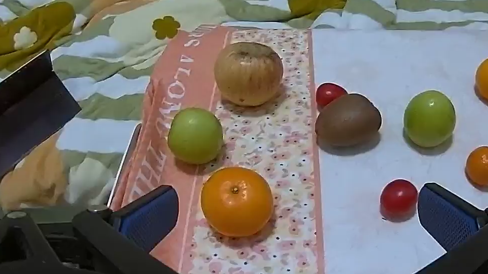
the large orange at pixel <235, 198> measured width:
5.6 cm
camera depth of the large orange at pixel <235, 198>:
27.5 cm
